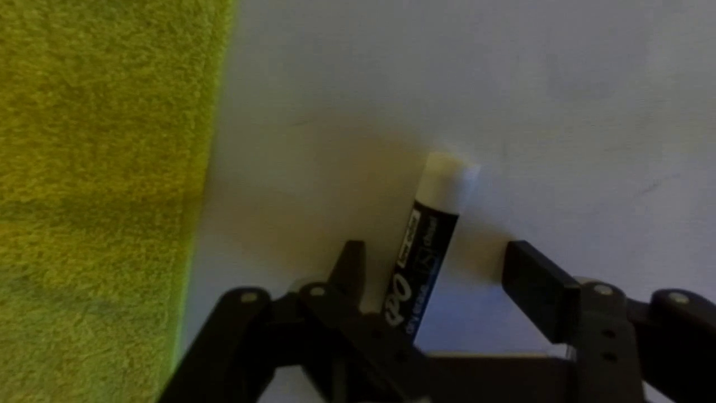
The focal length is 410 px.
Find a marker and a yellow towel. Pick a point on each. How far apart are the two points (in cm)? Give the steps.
Marker: pixel (448, 177), depth ≈ 14.1 cm
Yellow towel: pixel (110, 63), depth ≈ 13.9 cm
Gap across the image ≈ 12.1 cm
Depth gap = 14.1 - 13.9 = 0.2 cm
Straight-line distance = sqrt(gap across the image^2 + depth gap^2) = sqrt(12.1^2 + 0.2^2) = 12.1 cm
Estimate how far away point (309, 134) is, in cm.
15.0
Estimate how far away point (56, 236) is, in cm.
15.3
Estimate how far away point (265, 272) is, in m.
0.164
